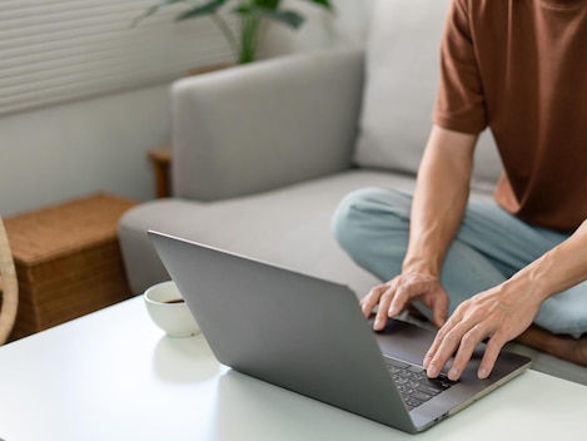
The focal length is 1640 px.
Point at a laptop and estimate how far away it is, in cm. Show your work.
Position in the image: (318, 340)
Edge pixels: (149, 234), (468, 404)
Apparent size = √((468 - 149)² + (404 - 234)²) = 361 px
True size ≈ 51.7 cm
Depth = focal length × true size / apparent size = 1640 × 51.7 / 361 = 234.9 cm
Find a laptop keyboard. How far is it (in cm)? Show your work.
Position in the image: (416, 382)
Edge pixels: (388, 370), (441, 392)
Apparent size = √((441 - 388)² + (392 - 370)²) = 57 px
True size ≈ 8.4 cm
Depth = focal length × true size / apparent size = 1640 × 8.4 / 57 = 241.7 cm
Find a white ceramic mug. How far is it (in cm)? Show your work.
Position in the image: (169, 310)
Edge pixels: (152, 287), (189, 335)
Apparent size = √((189 - 152)² + (335 - 287)²) = 61 px
True size ≈ 9.8 cm
Depth = focal length × true size / apparent size = 1640 × 9.8 / 61 = 263.5 cm
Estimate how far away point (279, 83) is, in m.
3.898
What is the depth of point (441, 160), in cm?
311.5
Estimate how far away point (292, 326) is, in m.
2.320
